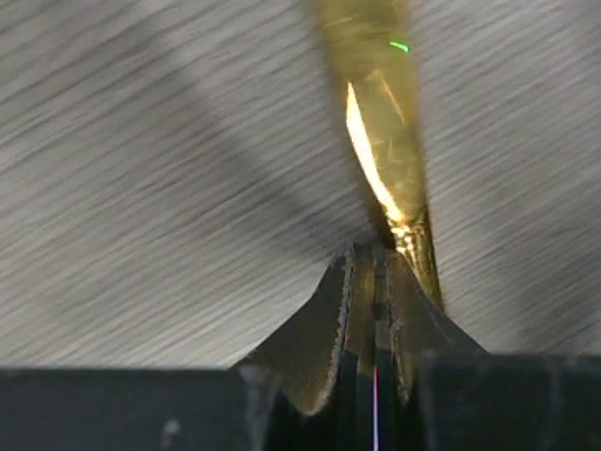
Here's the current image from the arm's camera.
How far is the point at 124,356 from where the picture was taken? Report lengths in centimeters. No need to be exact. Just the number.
16
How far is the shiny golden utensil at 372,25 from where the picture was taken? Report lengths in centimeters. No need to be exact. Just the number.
13
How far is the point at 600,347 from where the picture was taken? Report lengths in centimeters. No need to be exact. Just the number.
19
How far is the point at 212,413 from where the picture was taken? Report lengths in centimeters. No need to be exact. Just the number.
3
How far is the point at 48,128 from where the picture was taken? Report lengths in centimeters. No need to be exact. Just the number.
13
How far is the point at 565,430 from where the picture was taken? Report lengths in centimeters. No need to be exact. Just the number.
3
